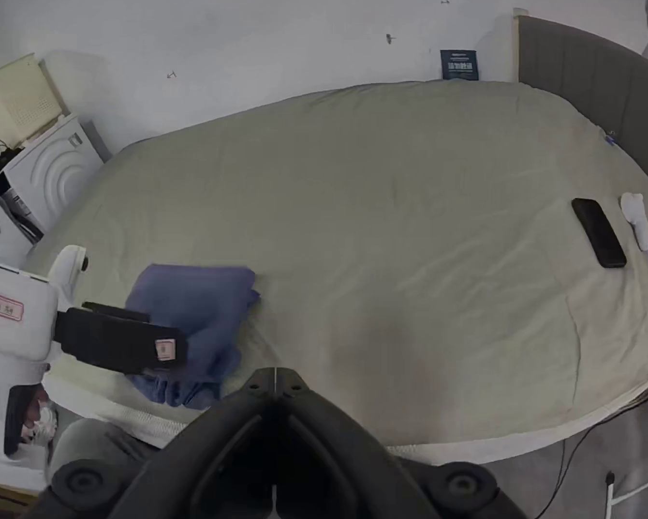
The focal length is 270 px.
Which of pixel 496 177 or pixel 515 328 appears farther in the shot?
pixel 496 177

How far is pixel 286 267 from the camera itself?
390mm

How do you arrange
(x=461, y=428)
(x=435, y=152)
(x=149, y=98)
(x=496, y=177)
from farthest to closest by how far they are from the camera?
(x=149, y=98)
(x=435, y=152)
(x=496, y=177)
(x=461, y=428)

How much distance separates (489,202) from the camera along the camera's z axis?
41.4 centimetres

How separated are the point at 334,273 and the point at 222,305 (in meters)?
0.15

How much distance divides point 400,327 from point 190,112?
1.32 m

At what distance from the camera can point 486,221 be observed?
1.276ft

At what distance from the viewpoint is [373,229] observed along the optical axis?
1.362ft

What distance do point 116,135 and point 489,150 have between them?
5.574 feet

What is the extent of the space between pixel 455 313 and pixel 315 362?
17.5 cm

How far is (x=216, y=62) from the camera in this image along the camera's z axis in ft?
3.03

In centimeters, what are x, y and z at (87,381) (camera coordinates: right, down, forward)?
(-38.7, 21.4, 31.4)

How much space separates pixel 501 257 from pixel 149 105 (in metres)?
1.51

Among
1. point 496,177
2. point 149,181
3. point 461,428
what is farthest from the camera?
point 149,181

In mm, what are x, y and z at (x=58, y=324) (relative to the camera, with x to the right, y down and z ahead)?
(-190, 51, 131)

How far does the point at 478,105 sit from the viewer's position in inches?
26.91

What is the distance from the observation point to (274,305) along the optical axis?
35.2 cm

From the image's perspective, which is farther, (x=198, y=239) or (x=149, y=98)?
(x=149, y=98)

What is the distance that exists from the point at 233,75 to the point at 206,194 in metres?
0.79

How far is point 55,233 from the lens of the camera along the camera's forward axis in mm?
658

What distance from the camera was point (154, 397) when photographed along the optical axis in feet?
0.94

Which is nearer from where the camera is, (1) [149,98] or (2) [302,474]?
(2) [302,474]

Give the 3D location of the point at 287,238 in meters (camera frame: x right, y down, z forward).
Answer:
(-0.057, -0.033, 0.431)
